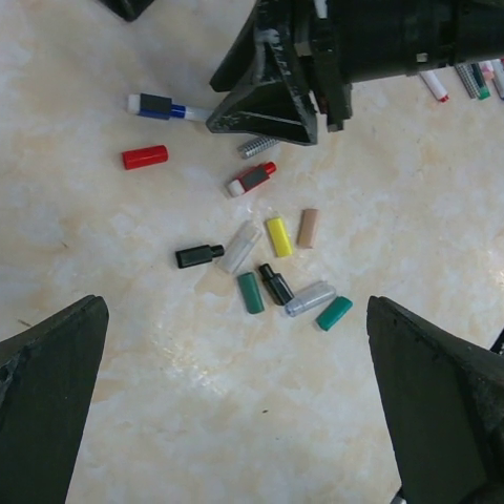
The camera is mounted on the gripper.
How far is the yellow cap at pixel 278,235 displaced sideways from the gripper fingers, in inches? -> right 1.3in
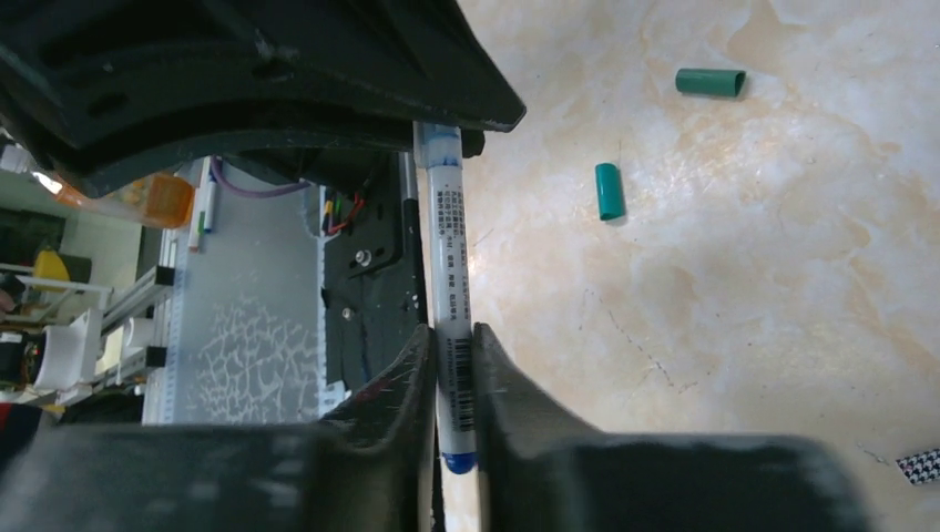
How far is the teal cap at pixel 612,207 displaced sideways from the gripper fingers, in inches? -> right 3.2in
